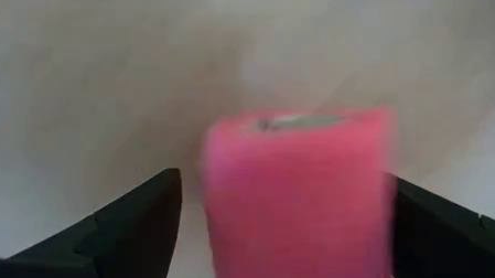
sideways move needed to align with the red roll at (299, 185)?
0.3 cm to the right, more or less.
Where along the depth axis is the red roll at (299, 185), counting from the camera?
8.4 cm, roughly.
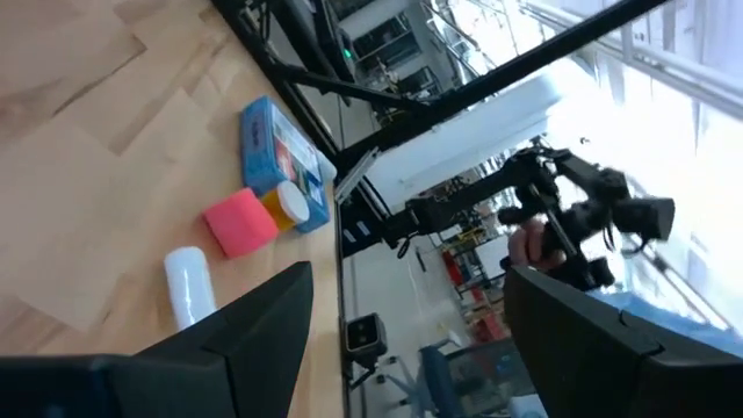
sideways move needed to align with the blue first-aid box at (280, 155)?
13.2 cm to the left, more or less.
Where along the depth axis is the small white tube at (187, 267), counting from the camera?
28.8 cm, roughly.
